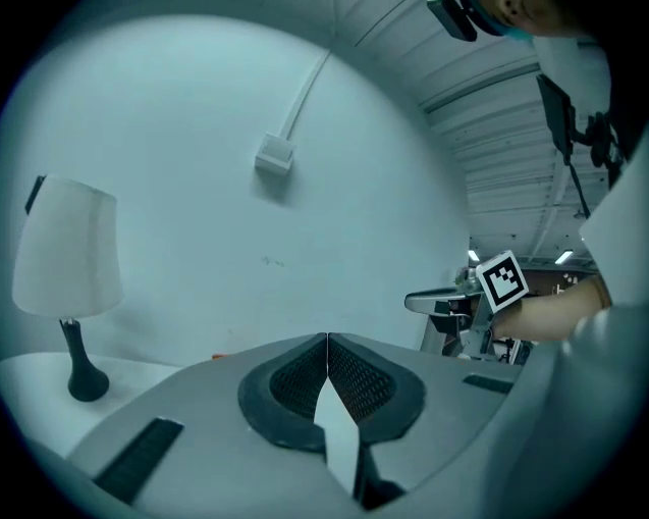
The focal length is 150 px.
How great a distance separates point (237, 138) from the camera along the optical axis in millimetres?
314

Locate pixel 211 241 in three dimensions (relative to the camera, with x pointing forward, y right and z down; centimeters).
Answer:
(30.7, -26.0, -4.2)

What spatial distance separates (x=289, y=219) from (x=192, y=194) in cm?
25.1

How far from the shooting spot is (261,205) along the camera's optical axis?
360mm

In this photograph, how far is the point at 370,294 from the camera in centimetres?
54.5

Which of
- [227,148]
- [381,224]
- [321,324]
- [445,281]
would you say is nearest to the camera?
[227,148]

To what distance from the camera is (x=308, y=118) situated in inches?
15.89

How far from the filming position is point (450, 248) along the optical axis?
0.979m

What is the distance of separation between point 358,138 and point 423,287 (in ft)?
2.599

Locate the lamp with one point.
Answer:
[66, 253]

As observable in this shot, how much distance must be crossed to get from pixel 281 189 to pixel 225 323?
0.371 m

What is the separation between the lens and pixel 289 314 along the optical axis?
40.0cm

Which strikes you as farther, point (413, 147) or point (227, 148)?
point (413, 147)

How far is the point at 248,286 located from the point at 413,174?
35.81 inches

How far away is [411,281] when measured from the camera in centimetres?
68.3

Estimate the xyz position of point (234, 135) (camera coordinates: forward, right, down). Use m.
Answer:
(0.309, -0.239, -0.331)

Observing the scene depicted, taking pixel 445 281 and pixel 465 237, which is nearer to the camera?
pixel 445 281

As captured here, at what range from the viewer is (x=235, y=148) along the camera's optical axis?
0.315 metres
